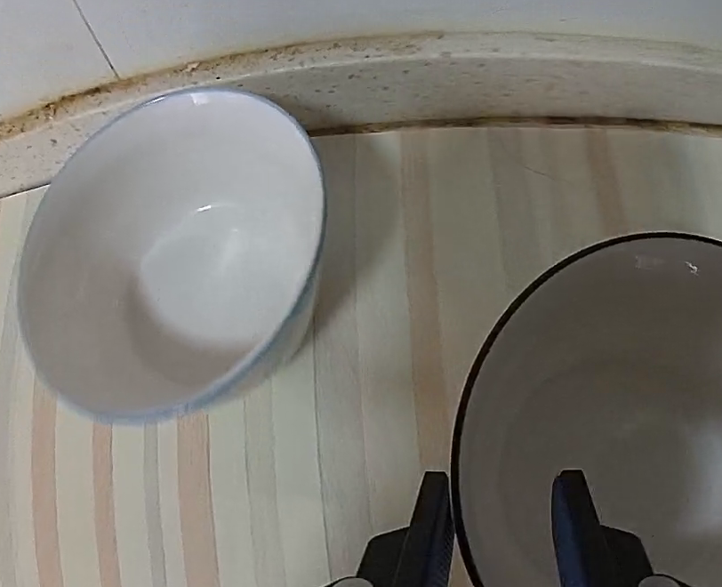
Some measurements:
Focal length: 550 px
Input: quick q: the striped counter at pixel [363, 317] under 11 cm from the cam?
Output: No.
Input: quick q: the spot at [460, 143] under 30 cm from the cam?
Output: Yes.
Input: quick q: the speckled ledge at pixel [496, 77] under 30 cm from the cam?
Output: Yes.
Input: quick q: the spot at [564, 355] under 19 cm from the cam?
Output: Yes.
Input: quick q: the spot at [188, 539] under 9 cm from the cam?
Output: No.
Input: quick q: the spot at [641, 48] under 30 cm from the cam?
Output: Yes.
